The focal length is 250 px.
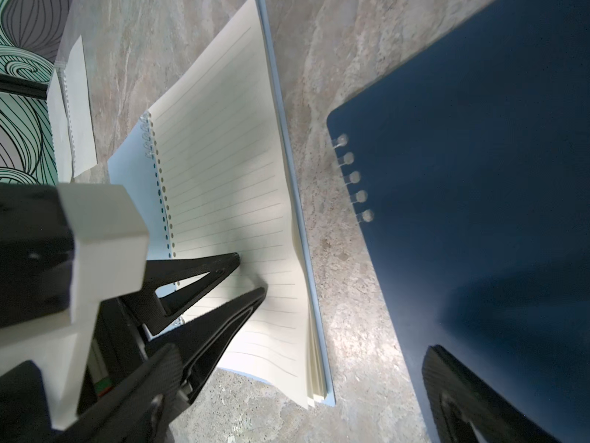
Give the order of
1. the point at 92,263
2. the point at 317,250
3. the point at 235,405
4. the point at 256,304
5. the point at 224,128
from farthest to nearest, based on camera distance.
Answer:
1. the point at 235,405
2. the point at 224,128
3. the point at 256,304
4. the point at 317,250
5. the point at 92,263

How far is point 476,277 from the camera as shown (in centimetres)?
10.5

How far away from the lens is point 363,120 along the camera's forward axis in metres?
0.130

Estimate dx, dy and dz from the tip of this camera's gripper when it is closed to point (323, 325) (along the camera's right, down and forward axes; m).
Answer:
(0.018, 0.012, 0.064)

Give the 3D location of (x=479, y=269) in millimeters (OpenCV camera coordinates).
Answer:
(78, 19, 104)

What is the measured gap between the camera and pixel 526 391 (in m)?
0.098

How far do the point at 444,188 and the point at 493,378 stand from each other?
0.078 metres

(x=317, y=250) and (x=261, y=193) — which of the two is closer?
(x=317, y=250)

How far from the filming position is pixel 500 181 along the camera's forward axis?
3.85 inches

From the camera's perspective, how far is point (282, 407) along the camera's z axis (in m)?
0.190

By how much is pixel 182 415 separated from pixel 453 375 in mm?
331

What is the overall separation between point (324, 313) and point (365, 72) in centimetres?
13.2

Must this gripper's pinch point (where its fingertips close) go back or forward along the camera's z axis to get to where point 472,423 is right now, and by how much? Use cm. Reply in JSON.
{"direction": "back", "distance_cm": 2.3}

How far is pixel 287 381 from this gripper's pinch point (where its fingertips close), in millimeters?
108

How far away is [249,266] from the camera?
0.651 ft

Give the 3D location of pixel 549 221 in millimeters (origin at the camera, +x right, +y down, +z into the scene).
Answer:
(93, 0, 90)

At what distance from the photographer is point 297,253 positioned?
168 mm

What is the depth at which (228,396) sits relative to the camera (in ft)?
0.767

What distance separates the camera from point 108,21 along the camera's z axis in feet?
1.120

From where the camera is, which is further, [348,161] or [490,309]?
[348,161]

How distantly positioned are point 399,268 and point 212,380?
0.222 meters

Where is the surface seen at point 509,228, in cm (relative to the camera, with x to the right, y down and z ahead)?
(8.4, 0.2, 9.7)

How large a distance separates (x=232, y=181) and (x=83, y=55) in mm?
442

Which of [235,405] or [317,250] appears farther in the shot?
[235,405]

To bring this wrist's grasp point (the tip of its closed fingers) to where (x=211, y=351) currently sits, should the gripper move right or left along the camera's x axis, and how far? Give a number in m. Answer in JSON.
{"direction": "left", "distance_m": 0.057}

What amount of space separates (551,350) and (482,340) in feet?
0.069

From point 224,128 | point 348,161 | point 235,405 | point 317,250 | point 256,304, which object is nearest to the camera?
point 348,161
